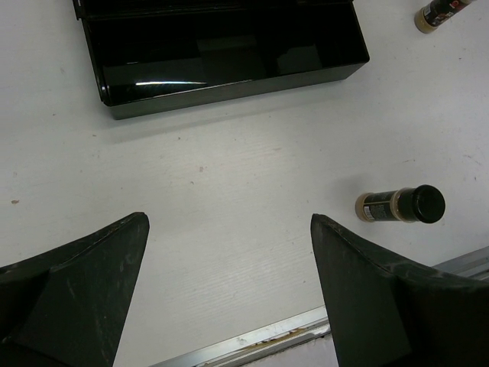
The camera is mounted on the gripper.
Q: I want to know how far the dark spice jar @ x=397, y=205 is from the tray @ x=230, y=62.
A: 26.4 cm
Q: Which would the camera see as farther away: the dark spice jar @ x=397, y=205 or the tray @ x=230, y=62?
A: the tray
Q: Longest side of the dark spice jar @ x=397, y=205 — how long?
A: 10.8 cm
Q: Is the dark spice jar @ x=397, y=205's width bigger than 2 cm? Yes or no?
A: yes
